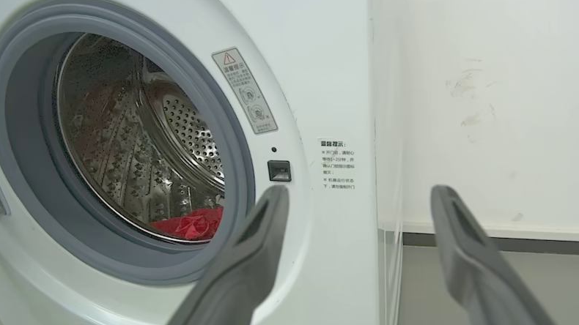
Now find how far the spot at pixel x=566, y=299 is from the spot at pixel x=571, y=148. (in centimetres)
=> 35.0 centimeters.
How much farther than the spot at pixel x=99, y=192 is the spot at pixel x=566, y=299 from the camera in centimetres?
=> 9.8 centimeters.
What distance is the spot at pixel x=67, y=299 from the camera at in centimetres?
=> 54.3 centimeters.
